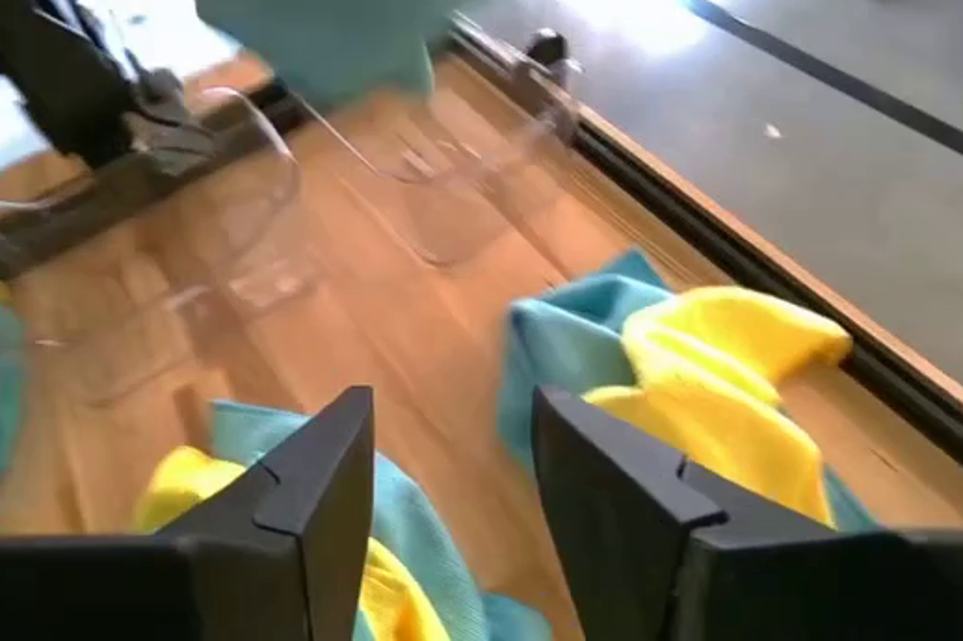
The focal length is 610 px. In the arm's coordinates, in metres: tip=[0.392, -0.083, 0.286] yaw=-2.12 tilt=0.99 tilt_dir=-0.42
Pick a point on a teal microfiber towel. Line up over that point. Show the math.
Teal microfiber towel: pixel (250, 428)
Spot straight below the gripper: (523, 631)
Error right in the image: about -0.170 m
Error up in the image: about 0.124 m
Image right, in the arm's axes = (cos(yaw), sin(yaw)) = (cos(-2.12), sin(-2.12)) = (-0.522, -0.853)
Image up, in the arm's axes = (-sin(yaw), cos(yaw)) = (0.853, -0.522)
Move = error right * image right + error up * image up = -0.170 * (-0.522, -0.853) + 0.124 * (0.853, -0.522) = (0.195, 0.080) m
Target = tip + move = (0.392, -0.083) + (0.195, 0.080) = (0.587, -0.003) m
Length of the move = sqrt(0.195^2 + 0.080^2) = 0.211 m
Lined up before the move (within 0.02 m)? 0.211 >= 0.02, so no
